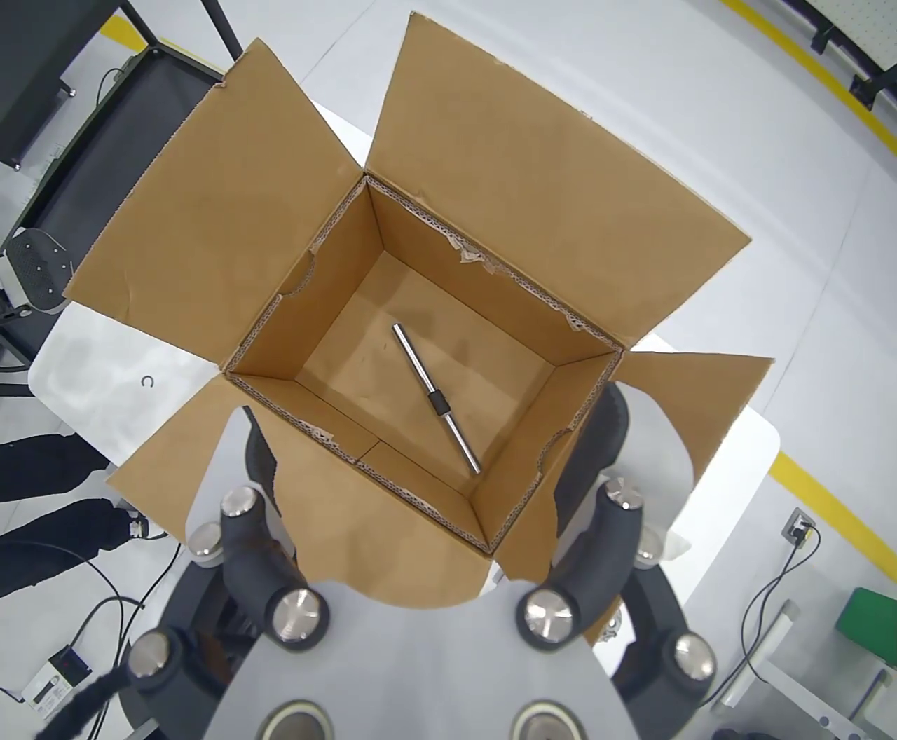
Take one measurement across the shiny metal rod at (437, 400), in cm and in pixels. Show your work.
Actual size: about 22.4 cm
Endpoints: (395, 324), (478, 473)
Size in pixels = sqrt((478 - 395)^2 + (473 - 324)^2) = 171 px
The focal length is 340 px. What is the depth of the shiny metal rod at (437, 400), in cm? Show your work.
Depth = focal length * actual size / size in pixels = 340 * 22.4 / 171 = 44.5 cm
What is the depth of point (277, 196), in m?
0.272
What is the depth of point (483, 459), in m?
0.456
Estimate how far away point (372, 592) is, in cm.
26.3
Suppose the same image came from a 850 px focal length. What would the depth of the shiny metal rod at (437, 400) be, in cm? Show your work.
Depth = focal length * actual size / size in pixels = 850 * 22.4 / 171 = 111.3 cm
